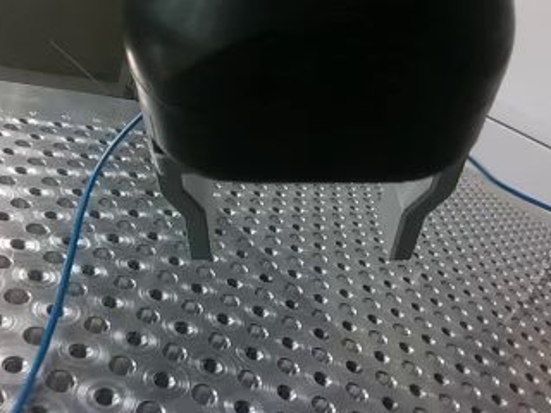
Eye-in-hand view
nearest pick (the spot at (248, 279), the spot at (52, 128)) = spot at (248, 279)
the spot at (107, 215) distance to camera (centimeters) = 24.6
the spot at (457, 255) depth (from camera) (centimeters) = 37.8
